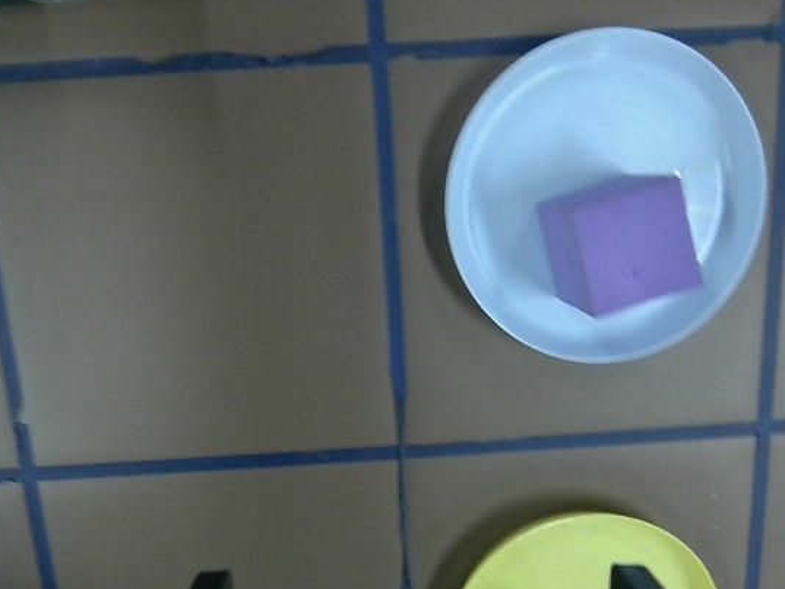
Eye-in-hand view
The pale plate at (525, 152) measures 189 mm across.
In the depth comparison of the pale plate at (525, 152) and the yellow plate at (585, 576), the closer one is the pale plate.
